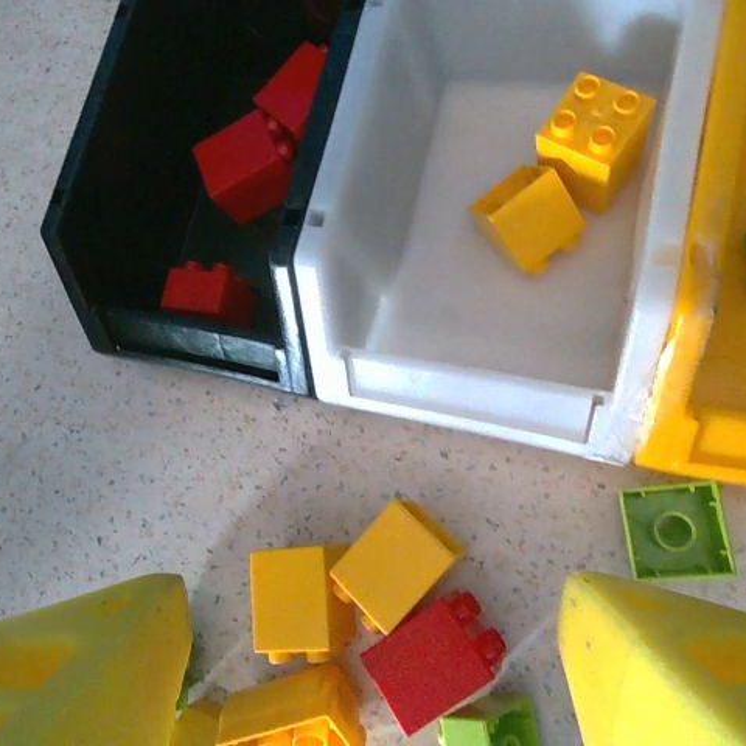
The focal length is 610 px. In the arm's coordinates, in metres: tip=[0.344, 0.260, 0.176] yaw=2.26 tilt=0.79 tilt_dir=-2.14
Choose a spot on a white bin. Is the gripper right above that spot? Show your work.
White bin: pixel (429, 330)
Where the gripper would land: (493, 573)
Error right in the picture: about -0.021 m
Error up in the picture: about 0.103 m
Picture right, in the arm's axes = (cos(yaw), sin(yaw)) = (cos(2.26), sin(2.26)) = (-0.636, 0.772)
Picture up, in the arm's axes = (-sin(yaw), cos(yaw)) = (-0.772, -0.636)
Move = error right * picture right + error up * picture up = -0.021 * (-0.636, 0.772) + 0.103 * (-0.772, -0.636) = (-0.066, -0.082) m
Target = tip + move = (0.344, 0.260) + (-0.066, -0.082) = (0.278, 0.178) m
Length of the move = sqrt((-0.066)^2 + (-0.082)^2) = 0.105 m
Lined up (within 0.02 m)? 0.105 >= 0.02, so no
